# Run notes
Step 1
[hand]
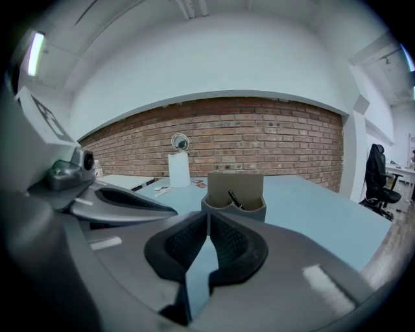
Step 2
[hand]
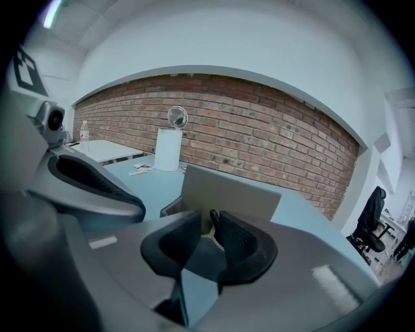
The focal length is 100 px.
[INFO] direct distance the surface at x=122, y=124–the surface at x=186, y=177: 44.4 in
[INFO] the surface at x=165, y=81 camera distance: 24.0 in
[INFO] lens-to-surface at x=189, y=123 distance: 25.8 in
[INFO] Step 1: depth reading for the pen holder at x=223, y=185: 10.4 in
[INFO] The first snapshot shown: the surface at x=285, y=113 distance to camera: 25.8 in
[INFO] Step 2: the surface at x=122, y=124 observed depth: 30.3 in
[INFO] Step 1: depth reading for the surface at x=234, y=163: 30.5 in
